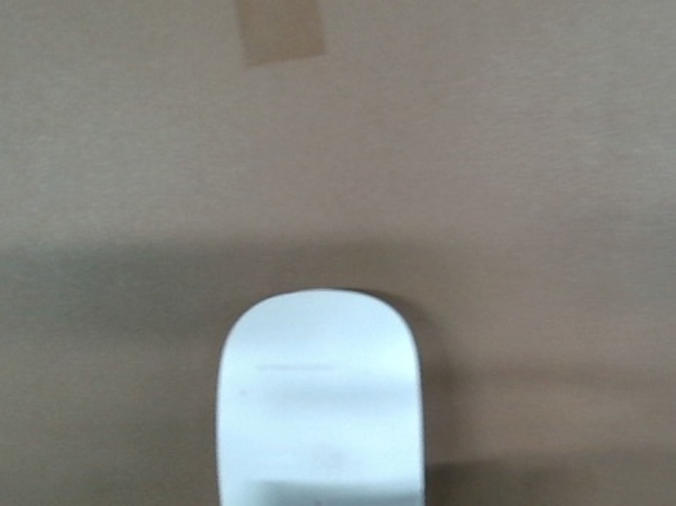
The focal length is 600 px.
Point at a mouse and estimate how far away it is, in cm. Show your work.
Location: (320, 441)
Opposite edges: (218, 466), (423, 466)
Span in the image = 423 - 218 = 205 px
True span ≈ 5.9 cm
Distance = focal length × true span / span in the image = 600 × 5.9 / 205 = 17.3 cm
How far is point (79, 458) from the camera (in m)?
0.19
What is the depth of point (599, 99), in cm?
16.5
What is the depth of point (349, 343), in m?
0.17
